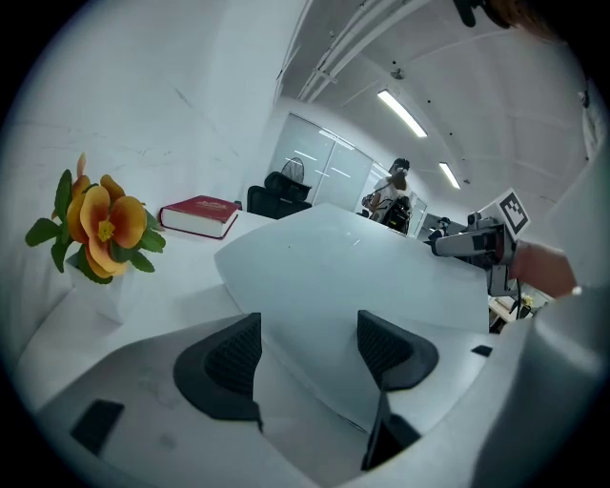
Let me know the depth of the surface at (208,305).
The surface at (208,305) sits about 16 cm away.
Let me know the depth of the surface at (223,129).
The surface at (223,129) sits about 48 cm away.
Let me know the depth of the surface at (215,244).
The surface at (215,244) sits about 30 cm away.
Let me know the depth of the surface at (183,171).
The surface at (183,171) sits about 32 cm away.
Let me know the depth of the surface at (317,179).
The surface at (317,179) sits about 276 cm away.
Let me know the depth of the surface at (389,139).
The surface at (389,139) sits about 273 cm away.
